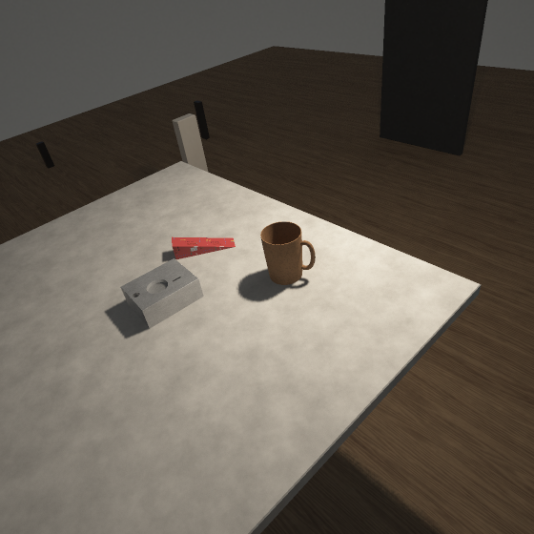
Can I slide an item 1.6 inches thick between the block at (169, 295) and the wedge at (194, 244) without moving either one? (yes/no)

yes

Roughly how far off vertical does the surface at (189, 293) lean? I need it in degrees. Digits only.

0

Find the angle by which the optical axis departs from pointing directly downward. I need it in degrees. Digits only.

52

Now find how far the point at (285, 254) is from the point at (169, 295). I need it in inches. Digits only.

10.1

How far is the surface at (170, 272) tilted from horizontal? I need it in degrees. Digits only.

0

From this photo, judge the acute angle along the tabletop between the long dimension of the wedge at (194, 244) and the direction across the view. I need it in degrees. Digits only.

11

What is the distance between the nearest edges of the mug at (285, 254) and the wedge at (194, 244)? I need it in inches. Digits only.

5.5

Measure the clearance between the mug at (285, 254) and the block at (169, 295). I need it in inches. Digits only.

5.9

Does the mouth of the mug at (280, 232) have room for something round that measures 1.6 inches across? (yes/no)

yes

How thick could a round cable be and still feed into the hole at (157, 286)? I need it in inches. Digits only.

1.8

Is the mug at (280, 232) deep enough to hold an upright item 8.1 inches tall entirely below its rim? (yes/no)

no

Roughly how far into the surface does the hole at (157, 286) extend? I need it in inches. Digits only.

0.3

